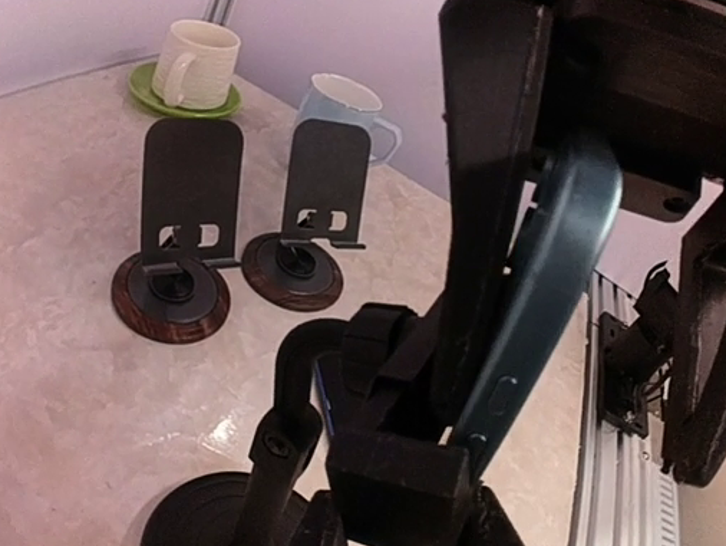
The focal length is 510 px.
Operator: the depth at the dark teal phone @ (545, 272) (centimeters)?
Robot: The depth is 7.5 centimeters.
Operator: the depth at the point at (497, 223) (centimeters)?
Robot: The depth is 7.7 centimeters.
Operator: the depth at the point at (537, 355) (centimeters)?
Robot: The depth is 7.8 centimeters.
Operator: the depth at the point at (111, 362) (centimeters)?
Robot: The depth is 30.8 centimeters.
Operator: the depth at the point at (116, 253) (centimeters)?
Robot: The depth is 37.8 centimeters.
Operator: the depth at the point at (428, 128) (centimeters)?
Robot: The depth is 72.6 centimeters.
